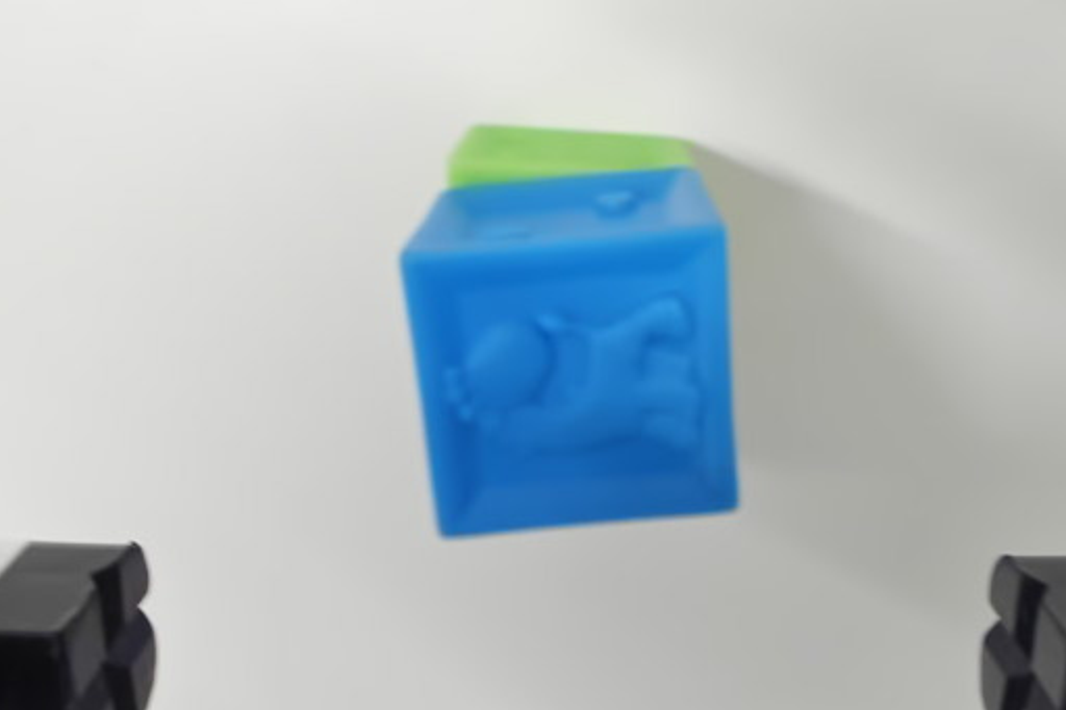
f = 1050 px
Would you mind estimating how wide the blue cube located at [567, 298] is?
(A) 52 millimeters
(B) 73 millimeters
(C) 37 millimeters
(D) 102 millimeters
(A)
